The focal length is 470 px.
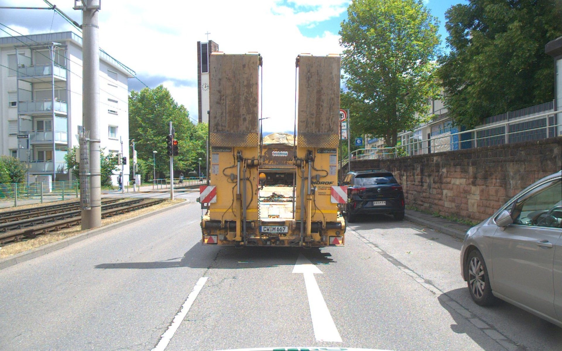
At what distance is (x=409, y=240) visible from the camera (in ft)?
34.7

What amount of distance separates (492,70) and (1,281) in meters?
14.3

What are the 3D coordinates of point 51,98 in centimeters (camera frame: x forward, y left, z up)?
(4509, 2234, 677)

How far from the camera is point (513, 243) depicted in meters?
4.75

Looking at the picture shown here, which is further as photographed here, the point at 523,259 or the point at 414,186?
the point at 414,186

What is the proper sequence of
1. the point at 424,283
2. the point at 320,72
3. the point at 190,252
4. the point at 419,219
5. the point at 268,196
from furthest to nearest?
the point at 419,219, the point at 268,196, the point at 190,252, the point at 320,72, the point at 424,283

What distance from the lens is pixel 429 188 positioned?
15246 mm

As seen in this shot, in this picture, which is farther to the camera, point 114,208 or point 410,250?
point 114,208

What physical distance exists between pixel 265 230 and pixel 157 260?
6.40 feet

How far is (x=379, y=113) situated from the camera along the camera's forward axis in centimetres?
2402

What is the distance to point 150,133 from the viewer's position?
62.4 meters

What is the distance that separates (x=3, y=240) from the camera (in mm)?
11441

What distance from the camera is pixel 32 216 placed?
61.4ft

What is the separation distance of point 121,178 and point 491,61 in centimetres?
3662

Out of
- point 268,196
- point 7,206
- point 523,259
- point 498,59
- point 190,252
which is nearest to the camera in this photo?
point 523,259

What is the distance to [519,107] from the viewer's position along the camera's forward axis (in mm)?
15791

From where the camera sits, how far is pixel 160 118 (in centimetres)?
6458

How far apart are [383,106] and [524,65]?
8.77m

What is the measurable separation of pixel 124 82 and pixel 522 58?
4748 cm

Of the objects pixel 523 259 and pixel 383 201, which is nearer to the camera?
pixel 523 259

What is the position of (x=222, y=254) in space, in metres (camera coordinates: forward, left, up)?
(8.90, 1.19, -1.48)

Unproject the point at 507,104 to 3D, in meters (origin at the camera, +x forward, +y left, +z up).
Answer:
(16.45, -7.71, 2.25)

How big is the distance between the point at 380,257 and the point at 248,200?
2652 mm
